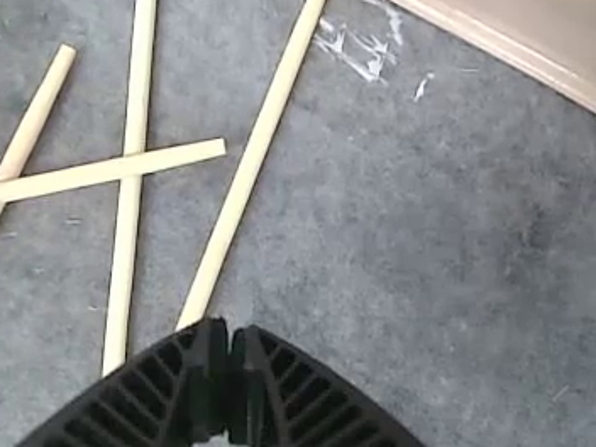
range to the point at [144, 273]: 210 millimeters.
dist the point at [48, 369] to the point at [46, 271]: 27 millimeters.
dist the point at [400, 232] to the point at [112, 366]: 86 millimeters.
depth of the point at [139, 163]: 211 millimeters.
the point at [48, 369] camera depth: 208 millimeters.
